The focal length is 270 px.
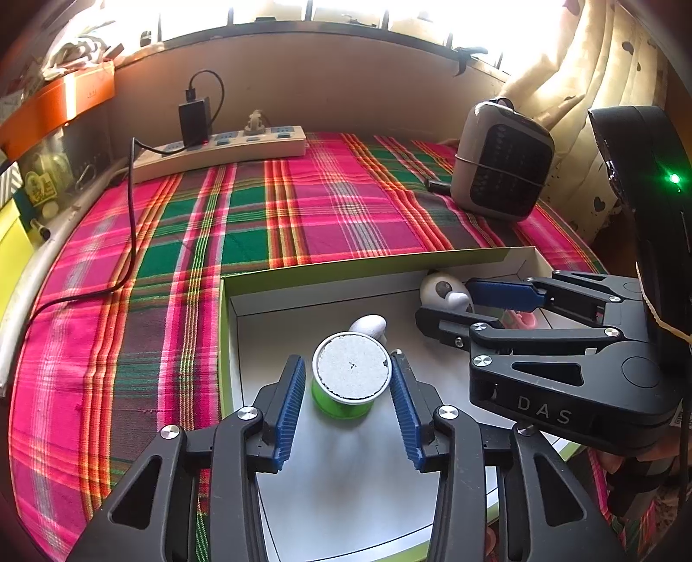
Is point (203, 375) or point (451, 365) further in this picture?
point (451, 365)

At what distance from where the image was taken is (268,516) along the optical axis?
8.5 centimetres

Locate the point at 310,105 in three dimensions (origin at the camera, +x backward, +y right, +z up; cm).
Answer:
(-39.2, -6.4, 34.2)

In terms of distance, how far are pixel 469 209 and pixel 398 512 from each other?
0.29m

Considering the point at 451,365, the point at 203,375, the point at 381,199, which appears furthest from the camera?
the point at 381,199

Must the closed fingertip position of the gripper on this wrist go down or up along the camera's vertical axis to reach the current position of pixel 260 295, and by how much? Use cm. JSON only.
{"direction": "up", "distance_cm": 3.4}

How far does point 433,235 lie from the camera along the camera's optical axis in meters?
0.23

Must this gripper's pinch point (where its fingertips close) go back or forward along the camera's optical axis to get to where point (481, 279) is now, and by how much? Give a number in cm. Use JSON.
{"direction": "forward", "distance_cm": 3.4}

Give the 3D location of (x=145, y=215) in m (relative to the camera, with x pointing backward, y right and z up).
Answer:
(-0.213, -0.210, 0.082)

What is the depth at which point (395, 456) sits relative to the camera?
113 mm

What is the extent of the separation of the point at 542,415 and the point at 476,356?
0.04m

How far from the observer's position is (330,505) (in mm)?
94

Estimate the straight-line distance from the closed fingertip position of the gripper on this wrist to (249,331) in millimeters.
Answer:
60

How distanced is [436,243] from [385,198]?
0.257 ft

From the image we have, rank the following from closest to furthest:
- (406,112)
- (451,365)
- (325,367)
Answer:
1. (325,367)
2. (451,365)
3. (406,112)

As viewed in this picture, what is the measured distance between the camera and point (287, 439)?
0.08 m

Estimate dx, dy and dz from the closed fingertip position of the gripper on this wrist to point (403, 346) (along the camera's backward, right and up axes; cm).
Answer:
(-2.4, 3.4, 0.3)

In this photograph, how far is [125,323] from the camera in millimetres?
138

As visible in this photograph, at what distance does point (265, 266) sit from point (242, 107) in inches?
15.11

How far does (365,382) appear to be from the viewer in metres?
0.10

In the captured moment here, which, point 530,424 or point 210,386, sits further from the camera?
point 210,386

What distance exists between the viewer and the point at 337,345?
0.11 metres

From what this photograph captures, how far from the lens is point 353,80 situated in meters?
0.37

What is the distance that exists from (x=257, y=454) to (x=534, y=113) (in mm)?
668

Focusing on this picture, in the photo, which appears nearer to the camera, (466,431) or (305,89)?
(466,431)

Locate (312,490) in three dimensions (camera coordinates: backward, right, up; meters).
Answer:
(-0.098, -0.015, -0.090)

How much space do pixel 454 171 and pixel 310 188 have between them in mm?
158
